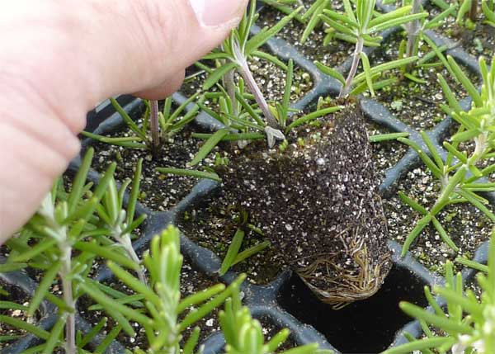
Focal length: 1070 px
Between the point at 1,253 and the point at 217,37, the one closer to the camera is the point at 217,37.
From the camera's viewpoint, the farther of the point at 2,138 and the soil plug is the soil plug.
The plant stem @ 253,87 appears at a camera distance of 28.9 cm.
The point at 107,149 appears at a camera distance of 34.5 cm.
